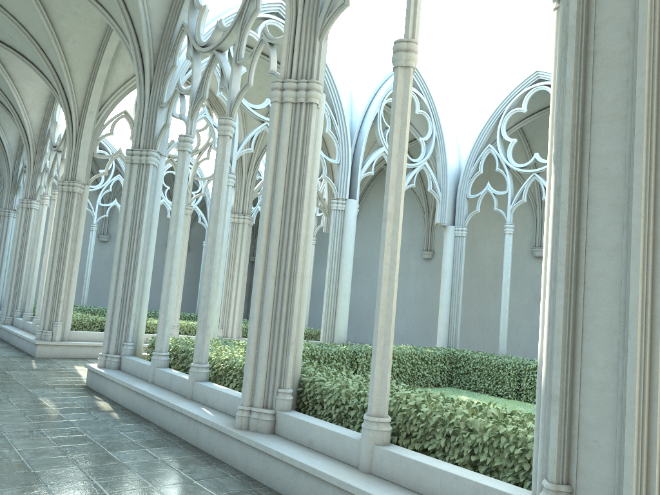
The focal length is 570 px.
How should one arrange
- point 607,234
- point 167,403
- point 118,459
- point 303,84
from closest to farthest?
point 607,234, point 118,459, point 303,84, point 167,403

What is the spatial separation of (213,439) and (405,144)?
3.68 meters

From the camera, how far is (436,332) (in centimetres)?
2056

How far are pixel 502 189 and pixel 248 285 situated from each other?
16.1 meters

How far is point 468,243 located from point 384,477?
16209mm

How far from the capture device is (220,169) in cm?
759

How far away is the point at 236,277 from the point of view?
632 inches

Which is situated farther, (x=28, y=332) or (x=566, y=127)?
(x=28, y=332)

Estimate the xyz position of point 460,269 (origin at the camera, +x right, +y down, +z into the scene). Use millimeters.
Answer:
(3392, 578, 14857)

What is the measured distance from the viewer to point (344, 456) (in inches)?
193

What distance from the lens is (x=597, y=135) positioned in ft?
10.9

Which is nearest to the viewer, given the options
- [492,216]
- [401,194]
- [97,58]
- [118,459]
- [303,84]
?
[401,194]

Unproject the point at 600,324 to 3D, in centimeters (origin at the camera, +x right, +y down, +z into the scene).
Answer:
(150, 43, 317)

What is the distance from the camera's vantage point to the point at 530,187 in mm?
17971

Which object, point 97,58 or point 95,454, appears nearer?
point 95,454

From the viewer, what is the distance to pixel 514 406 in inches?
439

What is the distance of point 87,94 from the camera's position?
43.9 ft

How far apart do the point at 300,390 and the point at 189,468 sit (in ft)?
4.49

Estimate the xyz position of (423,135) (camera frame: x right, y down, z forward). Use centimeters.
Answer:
(249, -299, 1526)

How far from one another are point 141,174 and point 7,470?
18.8 ft

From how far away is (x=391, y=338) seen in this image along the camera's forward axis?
4.78 m

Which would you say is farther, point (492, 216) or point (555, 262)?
point (492, 216)

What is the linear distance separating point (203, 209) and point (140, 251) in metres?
20.3
